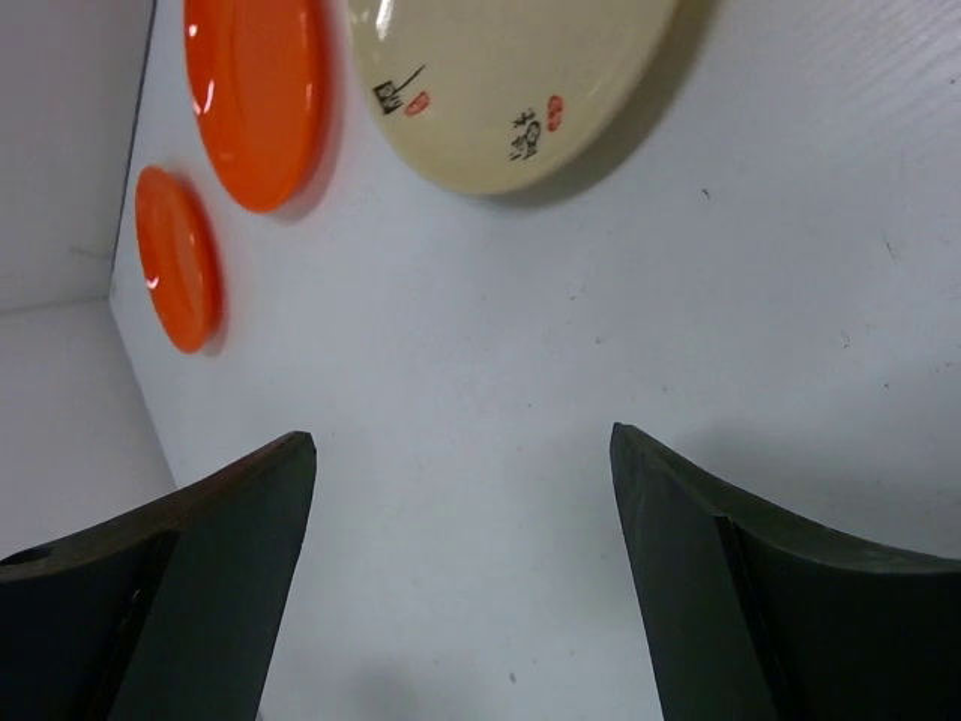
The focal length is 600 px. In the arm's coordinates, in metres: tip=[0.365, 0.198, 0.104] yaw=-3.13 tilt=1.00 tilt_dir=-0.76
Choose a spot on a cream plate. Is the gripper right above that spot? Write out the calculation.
Cream plate: at (488, 90)
Where the gripper would land: (637, 383)
Error right in the picture ≈ -0.062 m
Error up in the picture ≈ 0.099 m
Picture right, in the arm's axes = (cos(yaw), sin(yaw)) = (cos(-3.13), sin(-3.13)) = (-1.000, -0.012)
Picture up, in the arm's axes = (-sin(yaw), cos(yaw)) = (0.012, -1.000)
Move = error right × picture right + error up × picture up = -0.062 × (-1.000, -0.012) + 0.099 × (0.012, -1.000) = (0.063, -0.098) m
Goal = tip + move = (0.365, 0.198) + (0.063, -0.098) = (0.428, 0.100) m
Distance to move = √(0.063² + (-0.098)²) = 0.117 m
Lined up (within 0.02 m)? 0.117 ≥ 0.02, so no
